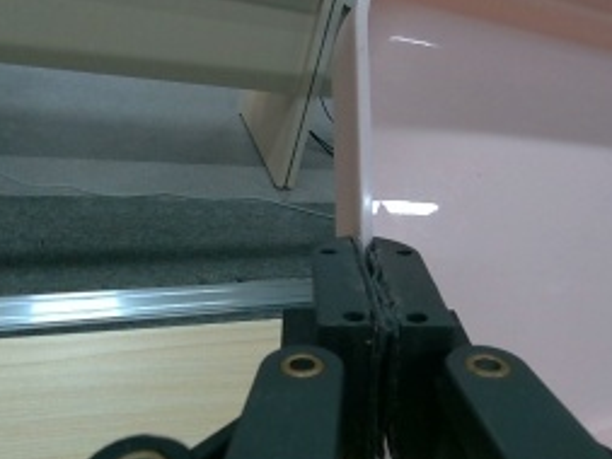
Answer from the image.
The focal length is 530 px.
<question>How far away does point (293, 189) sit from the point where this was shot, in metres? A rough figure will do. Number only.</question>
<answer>1.74</answer>
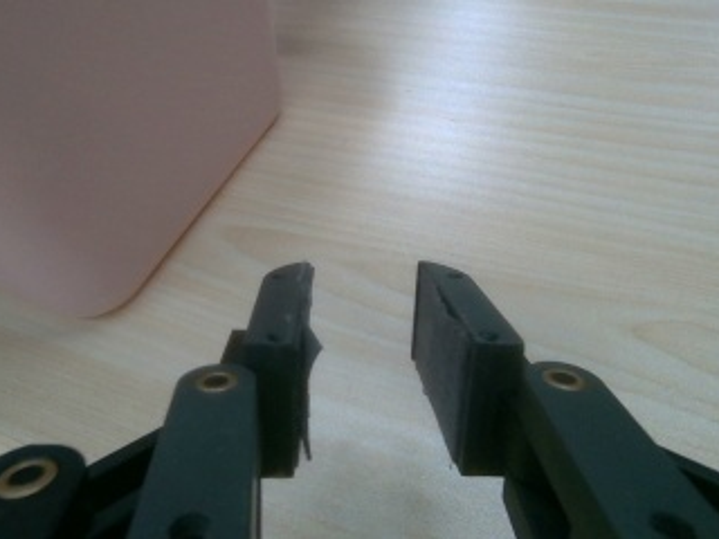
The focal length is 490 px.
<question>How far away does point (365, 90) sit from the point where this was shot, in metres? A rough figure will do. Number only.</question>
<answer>0.25</answer>
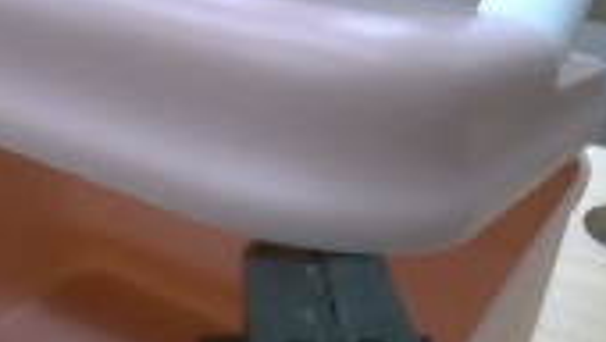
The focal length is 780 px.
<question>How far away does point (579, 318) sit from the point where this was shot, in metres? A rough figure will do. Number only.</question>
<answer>0.35</answer>
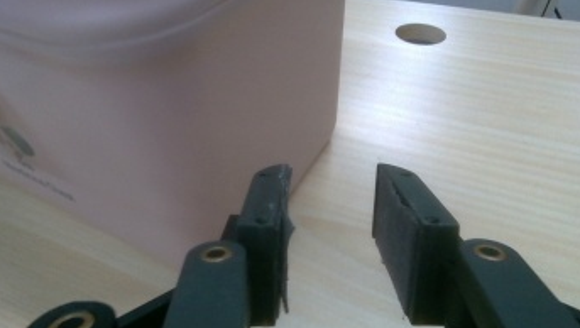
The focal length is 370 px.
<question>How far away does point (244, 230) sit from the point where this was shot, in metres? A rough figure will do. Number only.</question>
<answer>0.07</answer>
